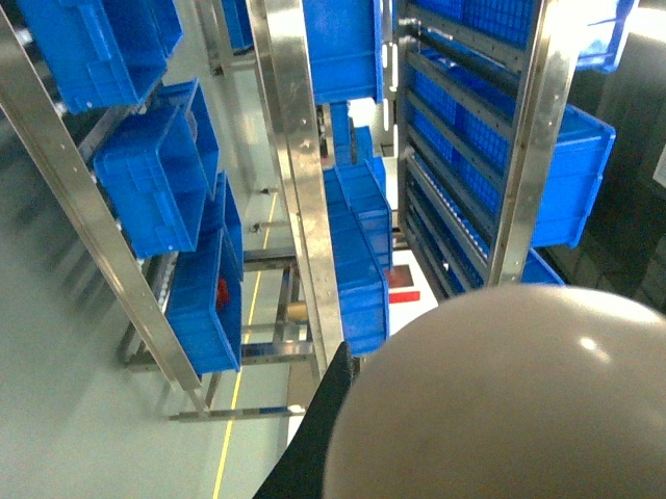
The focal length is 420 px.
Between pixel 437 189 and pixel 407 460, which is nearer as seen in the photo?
pixel 407 460

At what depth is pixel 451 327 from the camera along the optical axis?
0.07 meters

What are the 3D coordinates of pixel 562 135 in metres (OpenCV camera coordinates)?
(0.539, -0.302, 1.016)

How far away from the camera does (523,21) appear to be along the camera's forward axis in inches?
37.28

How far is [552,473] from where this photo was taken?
0.06 meters

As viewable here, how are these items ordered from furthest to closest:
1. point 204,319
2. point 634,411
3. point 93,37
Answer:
point 204,319, point 93,37, point 634,411

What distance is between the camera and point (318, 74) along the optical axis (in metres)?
0.87

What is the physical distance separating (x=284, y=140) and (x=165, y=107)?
662mm

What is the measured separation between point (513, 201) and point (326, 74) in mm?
600

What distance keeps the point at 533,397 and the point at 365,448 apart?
0.088ft

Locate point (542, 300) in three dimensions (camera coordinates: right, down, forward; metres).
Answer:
(0.035, 0.007, 0.073)

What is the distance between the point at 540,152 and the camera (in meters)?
1.00

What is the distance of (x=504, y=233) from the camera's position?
1.20m

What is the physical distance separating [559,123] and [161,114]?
43.80 inches

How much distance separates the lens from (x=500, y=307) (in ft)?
0.24

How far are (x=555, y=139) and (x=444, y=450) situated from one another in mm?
1080

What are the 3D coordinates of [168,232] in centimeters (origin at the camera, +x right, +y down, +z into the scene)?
(-47.9, -7.3, 114.9)

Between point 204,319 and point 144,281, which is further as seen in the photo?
point 204,319

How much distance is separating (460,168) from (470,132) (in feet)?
0.66

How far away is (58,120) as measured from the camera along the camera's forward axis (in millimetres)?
880

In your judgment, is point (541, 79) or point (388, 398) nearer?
point (388, 398)

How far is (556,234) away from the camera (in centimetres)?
118.8

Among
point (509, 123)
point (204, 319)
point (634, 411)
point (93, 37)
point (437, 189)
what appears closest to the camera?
point (634, 411)
